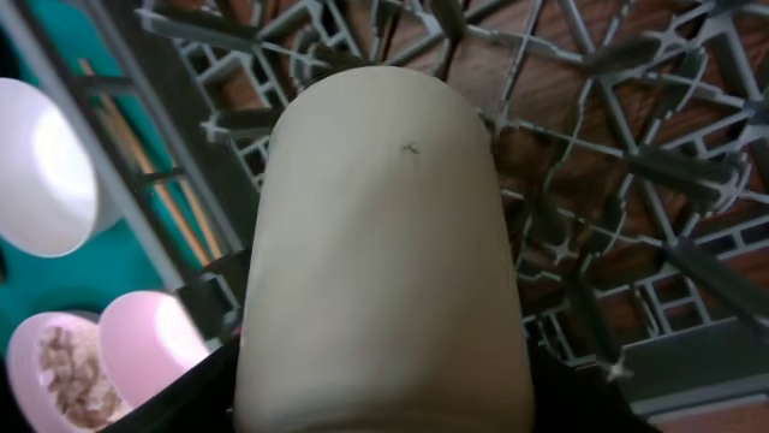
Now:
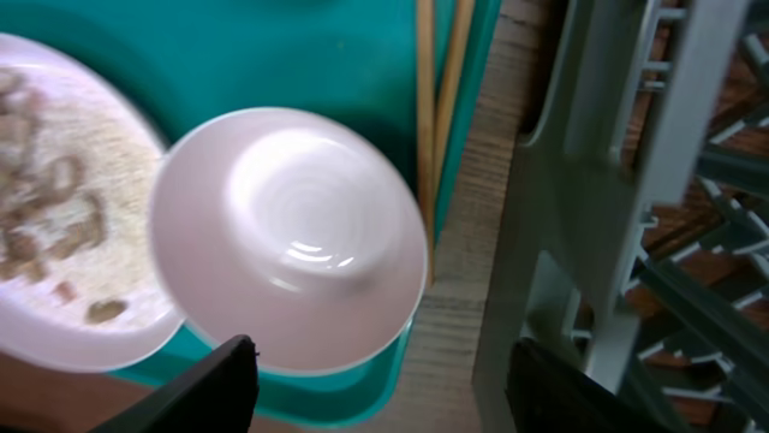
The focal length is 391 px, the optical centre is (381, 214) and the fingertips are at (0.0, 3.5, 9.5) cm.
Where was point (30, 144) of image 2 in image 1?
[72, 361]
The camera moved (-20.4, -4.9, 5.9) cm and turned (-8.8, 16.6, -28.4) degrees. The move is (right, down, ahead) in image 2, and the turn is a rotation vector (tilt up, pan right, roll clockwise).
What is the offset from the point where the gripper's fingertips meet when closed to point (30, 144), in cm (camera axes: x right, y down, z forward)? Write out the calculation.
Match in image 1: (72, 361)
Lens distortion: small
Without the rotation = (72, 361) rotated by (8.8, -16.6, 28.4) degrees = (-199, 86)
Disparity in x = -199 - 30 = -229 px
Pixels from centre = -199 - 381 = -580 px
Depth = (focal length * move right - pixels from centre * move ahead) / disparity = (391 * (-20.4) - (-580) * 5.9) / (-229) = (-7976.4 - (-3422)) / (-229) = -4554.4 / (-229) = 19.9 cm
Right of the camera ≈ -18.1 cm
Down from the camera ≈ -3.6 cm
Offset = (right, down, depth) - fingertips = (-18.1, -3.6, 19.9) - (0.0, 3.5, 9.5) = (-18.1, -7.1, 10.4) cm
Between the fingers? no
